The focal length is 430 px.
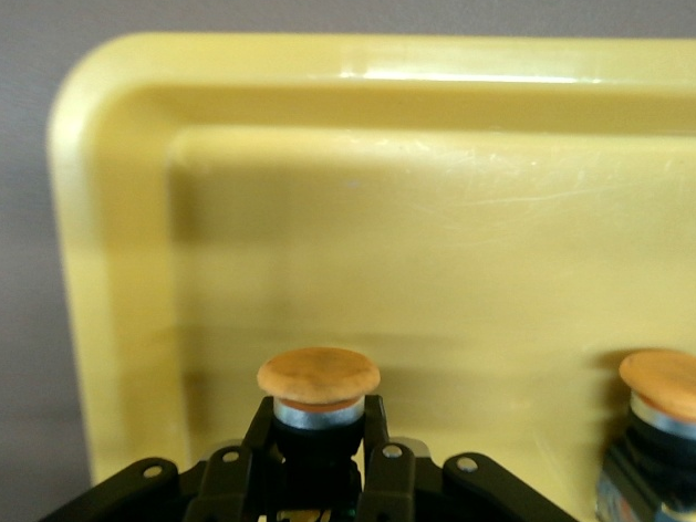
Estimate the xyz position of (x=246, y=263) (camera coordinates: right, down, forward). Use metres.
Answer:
(-0.040, 0.001, 0.167)

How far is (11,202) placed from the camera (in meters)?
0.166

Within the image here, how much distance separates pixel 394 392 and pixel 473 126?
108mm

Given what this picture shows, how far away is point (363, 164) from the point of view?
15.6cm

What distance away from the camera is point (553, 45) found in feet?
0.389

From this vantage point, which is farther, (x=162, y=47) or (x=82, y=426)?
(x=82, y=426)

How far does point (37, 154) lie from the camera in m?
0.161

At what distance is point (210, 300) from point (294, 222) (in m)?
0.047

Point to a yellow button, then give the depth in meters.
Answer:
(320, 376), 0.135 meters

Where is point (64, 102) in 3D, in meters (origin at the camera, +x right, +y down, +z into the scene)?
(-0.085, -0.048, 0.128)

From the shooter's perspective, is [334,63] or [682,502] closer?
[334,63]

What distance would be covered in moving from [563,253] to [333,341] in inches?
3.74

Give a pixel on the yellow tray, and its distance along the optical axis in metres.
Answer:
(436, 208), 0.159 metres

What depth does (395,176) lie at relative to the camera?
157mm

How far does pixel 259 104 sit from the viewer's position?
0.460ft

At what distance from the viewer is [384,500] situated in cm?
9.0

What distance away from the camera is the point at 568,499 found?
7.32 inches

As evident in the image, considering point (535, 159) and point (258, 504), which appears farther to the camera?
point (535, 159)

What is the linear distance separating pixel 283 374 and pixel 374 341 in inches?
1.93
